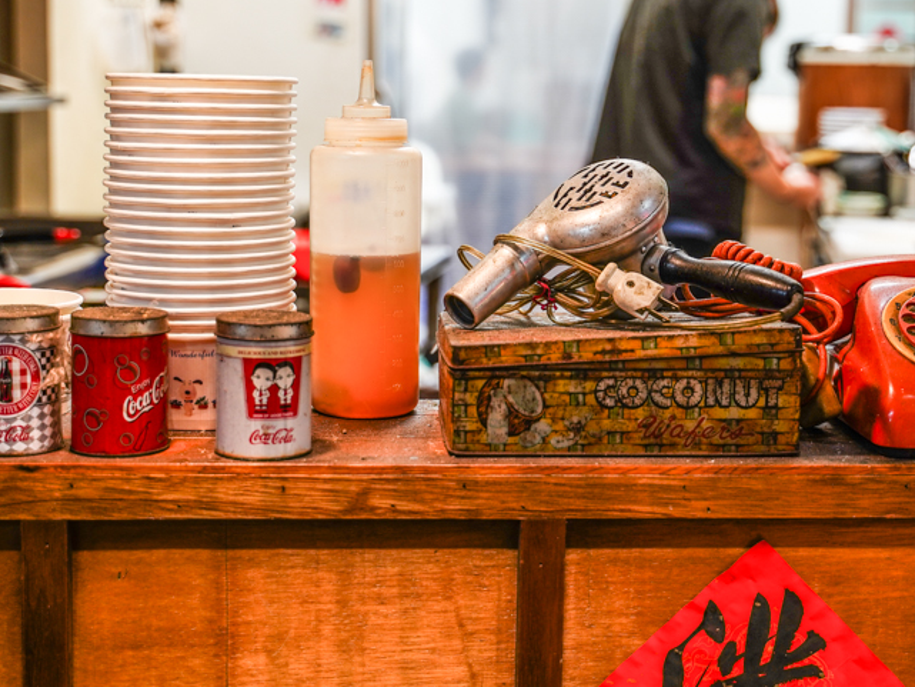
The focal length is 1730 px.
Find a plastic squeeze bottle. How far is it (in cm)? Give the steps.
Location: (364, 260)
Opposite edges: (364, 63), (364, 417)
Size in the image = 417 − 63 = 354 px
Real size ≈ 24.1 cm
Depth = focal length × real size ÷ size in the image = 1730 × 24.1 ÷ 354 = 117.8 cm
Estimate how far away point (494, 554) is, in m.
1.130
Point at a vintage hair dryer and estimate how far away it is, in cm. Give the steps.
Location: (607, 236)
Opposite edges: (496, 244), (801, 287)
Size in the image = √((801 − 496)² + (287 − 244)²) = 308 px
Real size ≈ 20.5 cm
Depth = focal length × real size ÷ size in the image = 1730 × 20.5 ÷ 308 = 115.1 cm
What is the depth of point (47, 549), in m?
1.105
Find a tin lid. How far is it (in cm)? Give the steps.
Location: (607, 344)
Opposite edges: (436, 339), (798, 344)
Size in the image = √((798 − 436)² + (344 − 339)²) = 362 px
Real size ≈ 23.3 cm
Depth = focal length × real size ÷ size in the image = 1730 × 23.3 ÷ 362 = 111.4 cm
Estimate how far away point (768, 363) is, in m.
1.117
